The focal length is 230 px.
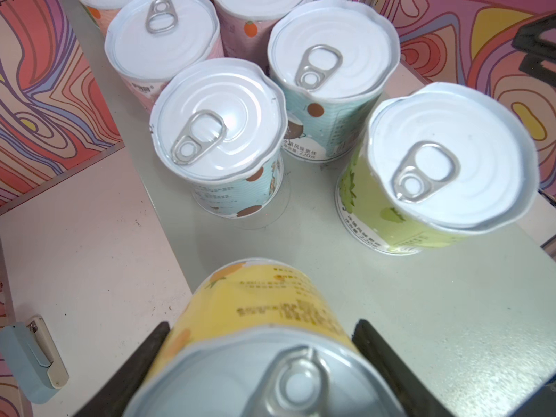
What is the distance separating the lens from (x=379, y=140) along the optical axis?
0.398 ft

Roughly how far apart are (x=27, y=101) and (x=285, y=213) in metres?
0.61

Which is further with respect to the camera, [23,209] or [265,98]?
[23,209]

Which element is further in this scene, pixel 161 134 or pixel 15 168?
pixel 15 168

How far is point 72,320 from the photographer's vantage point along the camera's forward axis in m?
0.46

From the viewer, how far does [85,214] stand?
53.2 cm

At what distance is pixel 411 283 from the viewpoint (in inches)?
6.33

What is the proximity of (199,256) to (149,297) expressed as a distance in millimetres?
411

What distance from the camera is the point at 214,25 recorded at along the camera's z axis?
5.79 inches

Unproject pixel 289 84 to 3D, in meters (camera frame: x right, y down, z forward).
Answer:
(0.006, -0.065, 0.130)

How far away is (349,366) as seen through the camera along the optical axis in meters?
0.06

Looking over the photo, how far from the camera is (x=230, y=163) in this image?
0.12 m

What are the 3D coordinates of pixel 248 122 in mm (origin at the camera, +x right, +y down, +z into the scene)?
(-16, -44, 126)

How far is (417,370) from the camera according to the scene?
146 millimetres

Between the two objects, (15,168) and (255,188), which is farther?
(15,168)

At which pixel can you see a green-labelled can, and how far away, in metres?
(435, 173), 0.117 metres

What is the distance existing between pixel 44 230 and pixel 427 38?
1084mm

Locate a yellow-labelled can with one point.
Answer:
(258, 307)

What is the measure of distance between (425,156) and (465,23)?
2.250 feet
